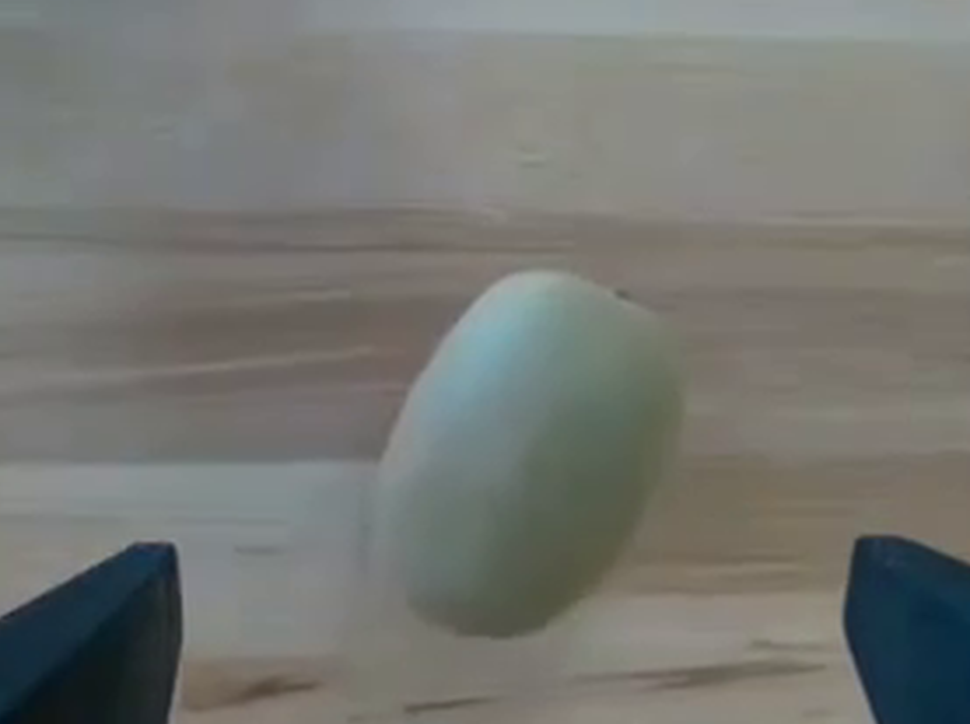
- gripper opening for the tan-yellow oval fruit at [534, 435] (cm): 4.8
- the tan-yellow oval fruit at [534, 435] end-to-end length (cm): 7.0
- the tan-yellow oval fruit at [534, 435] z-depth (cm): 20.3
